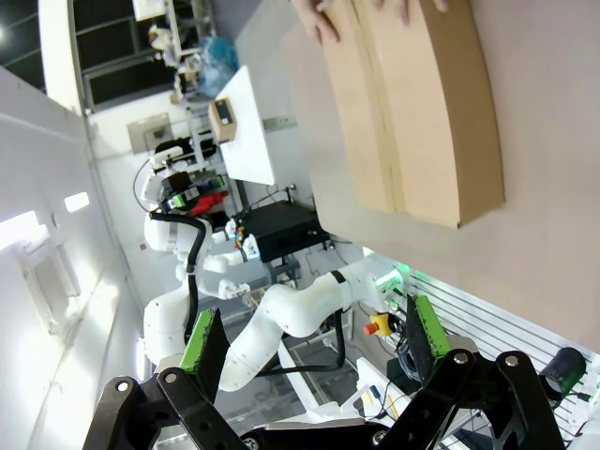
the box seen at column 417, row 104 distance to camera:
39.3 cm
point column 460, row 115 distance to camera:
36.5 cm
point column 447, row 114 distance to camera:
35.8 cm
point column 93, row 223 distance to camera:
405.8 cm
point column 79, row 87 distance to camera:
435.6 cm
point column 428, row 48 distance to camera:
33.8 cm
